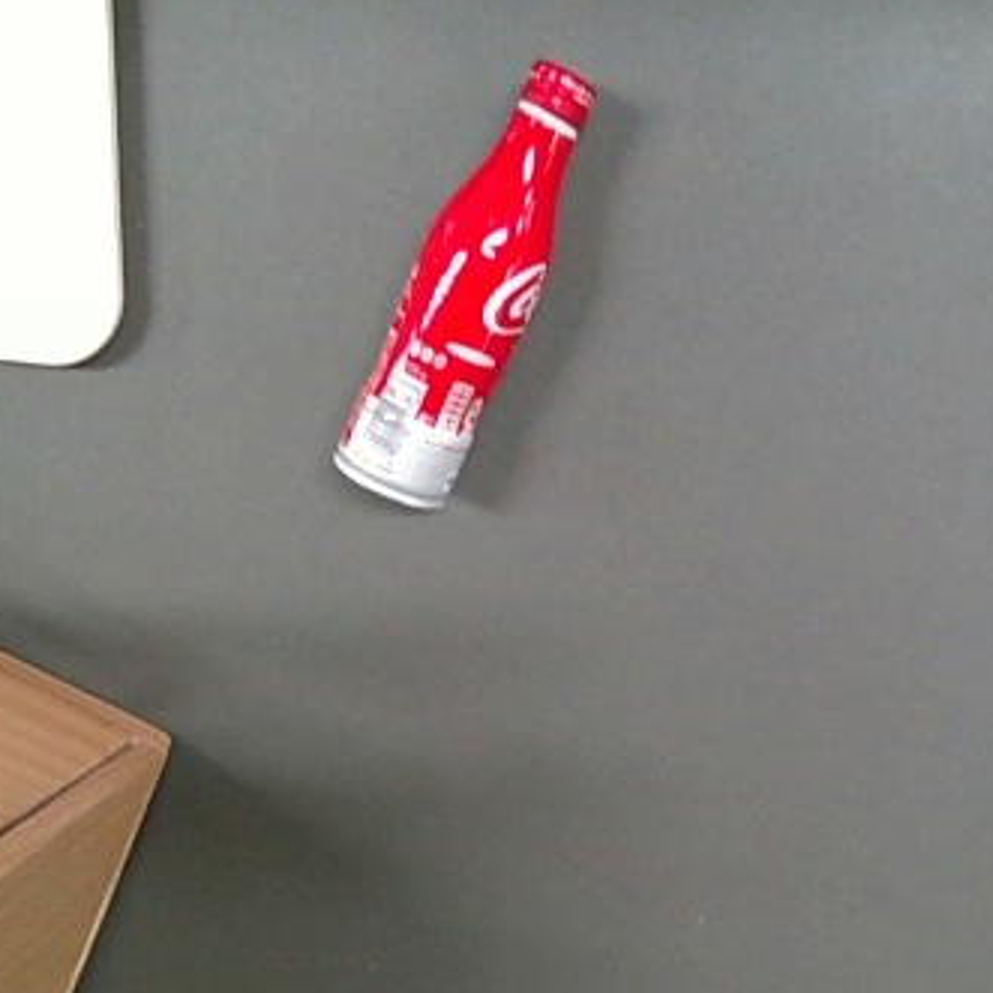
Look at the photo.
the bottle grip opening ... 5.1 cm
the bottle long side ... 18.4 cm
